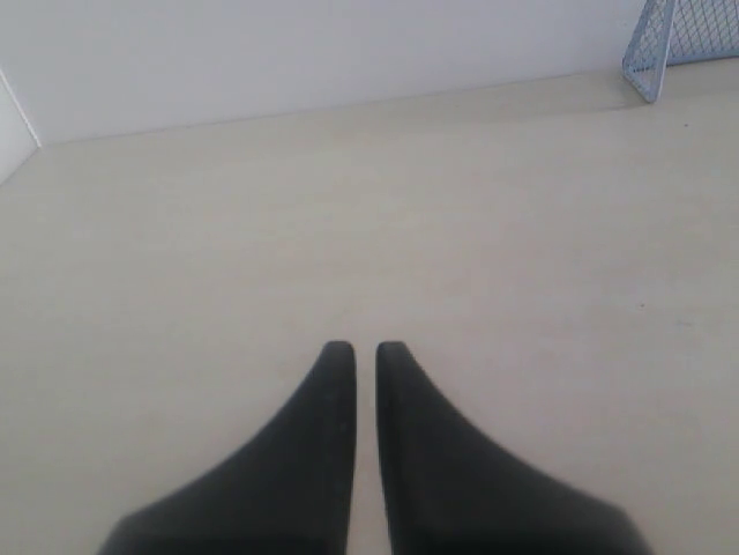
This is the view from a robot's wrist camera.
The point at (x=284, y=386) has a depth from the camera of 34 centimetres.
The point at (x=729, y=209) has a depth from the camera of 41 centimetres.
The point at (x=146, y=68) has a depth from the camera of 66 centimetres.
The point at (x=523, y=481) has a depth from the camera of 6 centimetres.
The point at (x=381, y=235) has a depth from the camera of 45 centimetres.
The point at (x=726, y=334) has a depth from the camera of 32 centimetres.
